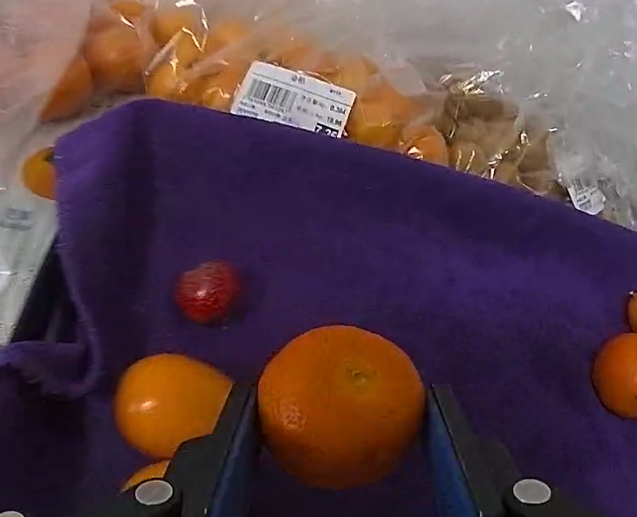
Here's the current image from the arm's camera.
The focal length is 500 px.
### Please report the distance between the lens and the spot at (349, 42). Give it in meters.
Estimated at 0.261 m.

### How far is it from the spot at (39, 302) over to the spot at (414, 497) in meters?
Around 0.136 m.

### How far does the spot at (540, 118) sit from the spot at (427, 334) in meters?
They're about 0.160 m apart.

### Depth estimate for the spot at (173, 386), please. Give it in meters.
The camera is 0.130 m from the spot at (173, 386).

